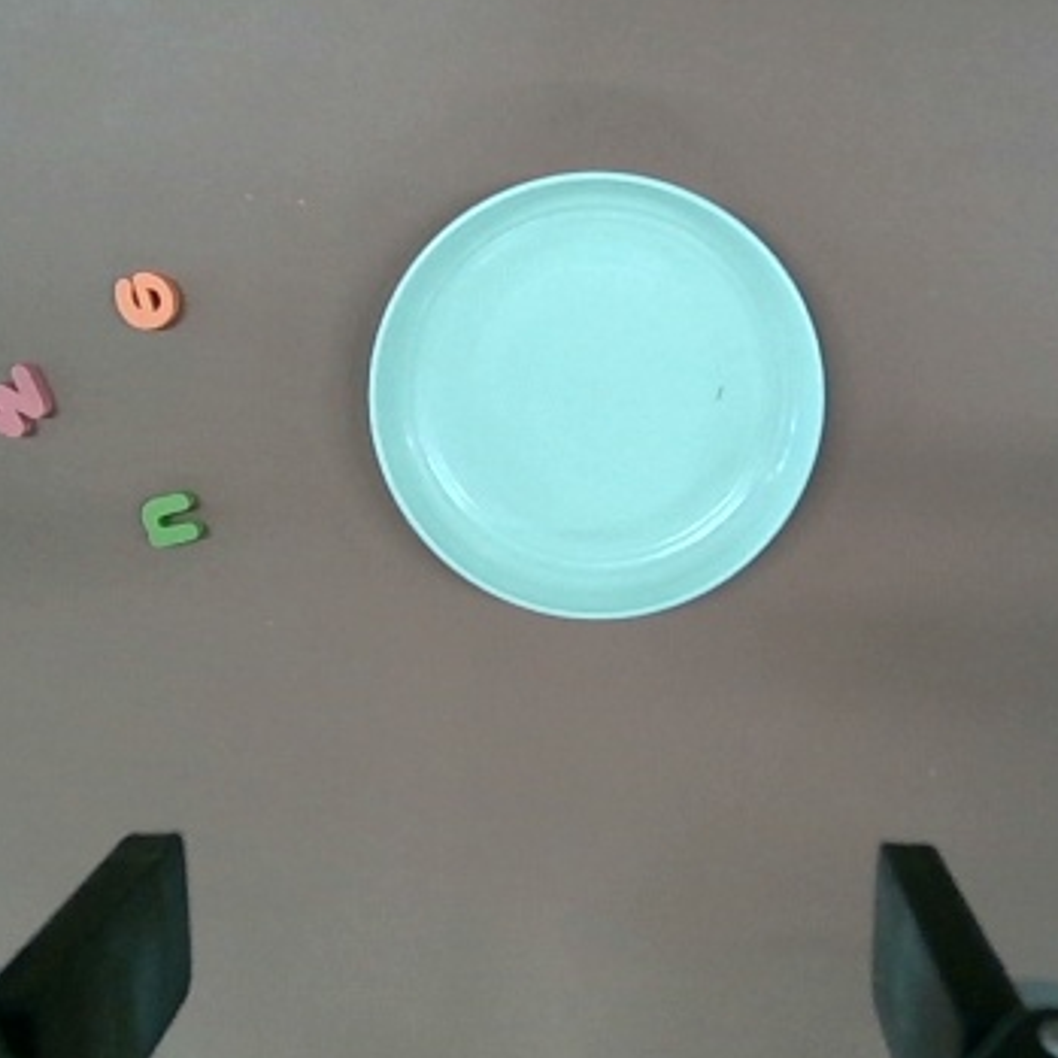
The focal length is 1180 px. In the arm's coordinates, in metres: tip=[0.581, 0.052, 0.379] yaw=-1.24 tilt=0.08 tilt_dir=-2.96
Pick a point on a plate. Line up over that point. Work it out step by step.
Plate: at (595, 368)
Spot straight below the gripper: (598, 408)
Gap right in the picture ≈ -0.001 m
Gap up in the picture ≈ 0.018 m
Picture right, in the arm's axes = (cos(yaw), sin(yaw)) = (cos(-1.24), sin(-1.24)) = (0.325, -0.946)
Picture up, in the arm's axes = (-sin(yaw), cos(yaw)) = (0.946, 0.325)
Move = gap right × picture right + gap up × picture up = -0.001 × (0.325, -0.946) + 0.018 × (0.946, 0.325) = (0.017, 0.007) m
Target = tip + move = (0.581, 0.052) + (0.017, 0.007) = (0.598, 0.059) m
Length of the move = √(0.017² + 0.007²) = 0.018 m
Lined up already (within 0.02 m)? 0.018 < 0.02, so yes
